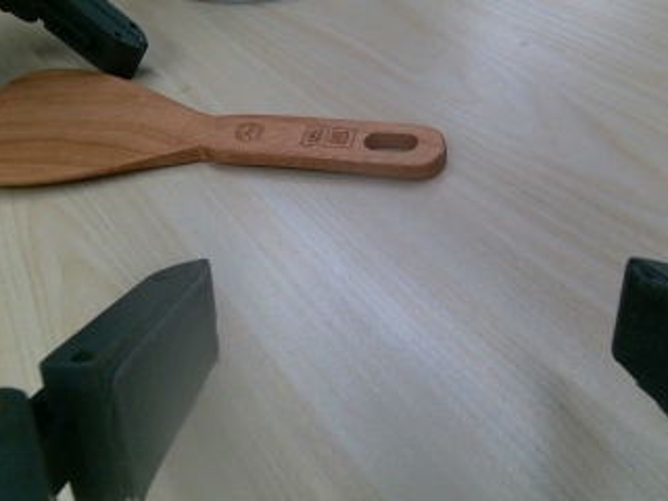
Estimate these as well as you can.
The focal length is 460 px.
**Give me the difference in range between pixel (30,268) and pixel (191,322), the first being farther. (in inches) Roughly is fine. Just the number.**
4

**Using depth, how far is pixel (422,403) from pixel (191,322), in inches? Roughly is fine. Just the number.**
3

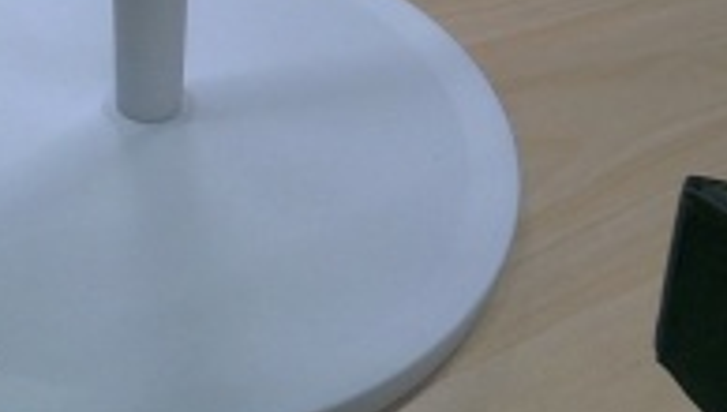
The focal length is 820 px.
**Give me the difference in range between pixel (646,151) and pixel (69,211), the first being farther. (in inches) Roughly is fine. Just the number.**
3

**Using depth, how far is pixel (578,24) from pixel (384,88), in inches? Roughly is fine. Just the number.**
4

